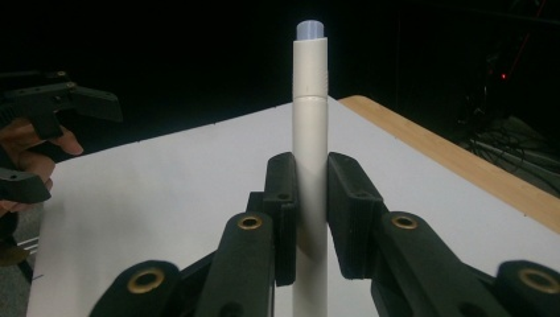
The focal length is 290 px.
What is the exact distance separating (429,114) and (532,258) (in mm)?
1533

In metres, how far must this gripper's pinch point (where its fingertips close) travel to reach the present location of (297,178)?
0.024

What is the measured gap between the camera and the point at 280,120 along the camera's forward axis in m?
0.535

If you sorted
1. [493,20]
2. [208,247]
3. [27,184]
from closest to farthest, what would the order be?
[27,184], [208,247], [493,20]

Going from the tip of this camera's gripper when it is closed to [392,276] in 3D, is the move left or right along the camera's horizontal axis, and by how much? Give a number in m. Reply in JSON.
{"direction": "right", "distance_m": 0.017}

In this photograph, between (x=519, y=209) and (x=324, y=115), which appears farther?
(x=519, y=209)

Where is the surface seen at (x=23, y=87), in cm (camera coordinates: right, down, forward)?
(-21.2, -5.9, 23.5)

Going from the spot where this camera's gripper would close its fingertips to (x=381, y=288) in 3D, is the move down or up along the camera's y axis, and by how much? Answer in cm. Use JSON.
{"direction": "down", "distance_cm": 2.4}

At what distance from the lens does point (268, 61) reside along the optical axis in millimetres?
825

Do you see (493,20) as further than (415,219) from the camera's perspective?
Yes

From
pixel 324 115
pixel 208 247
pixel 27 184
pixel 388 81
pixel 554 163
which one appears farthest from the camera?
pixel 554 163

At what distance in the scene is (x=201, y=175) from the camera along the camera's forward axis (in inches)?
15.98

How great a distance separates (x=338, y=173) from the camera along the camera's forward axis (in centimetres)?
8.0

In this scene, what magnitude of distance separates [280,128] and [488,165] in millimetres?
341

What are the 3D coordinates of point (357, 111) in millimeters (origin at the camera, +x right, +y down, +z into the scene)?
(164, -100, 600)

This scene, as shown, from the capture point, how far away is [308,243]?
89mm

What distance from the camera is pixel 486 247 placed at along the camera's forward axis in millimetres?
305

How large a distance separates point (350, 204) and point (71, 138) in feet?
0.966

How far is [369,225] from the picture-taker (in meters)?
0.071

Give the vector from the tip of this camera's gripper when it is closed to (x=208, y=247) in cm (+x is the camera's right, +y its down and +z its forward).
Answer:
(-8.5, 8.7, 19.6)

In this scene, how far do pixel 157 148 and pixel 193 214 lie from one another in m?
0.164

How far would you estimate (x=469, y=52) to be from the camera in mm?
1419

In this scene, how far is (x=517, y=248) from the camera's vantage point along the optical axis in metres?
0.304

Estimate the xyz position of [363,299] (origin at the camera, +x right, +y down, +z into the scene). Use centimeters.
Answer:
(7.8, 12.8, 26.2)

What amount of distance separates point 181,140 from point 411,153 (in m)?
0.370

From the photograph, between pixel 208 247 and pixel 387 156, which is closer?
pixel 208 247

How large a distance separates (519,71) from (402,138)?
174.8 cm
